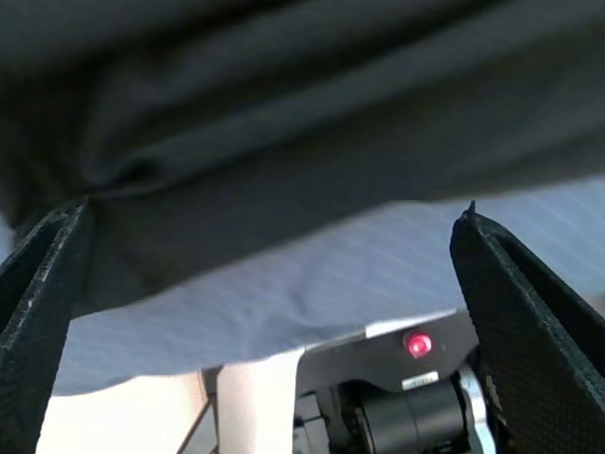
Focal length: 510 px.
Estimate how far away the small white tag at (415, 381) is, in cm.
56.5
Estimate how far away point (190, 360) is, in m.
0.19
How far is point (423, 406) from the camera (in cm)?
59.5
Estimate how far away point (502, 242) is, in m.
0.10
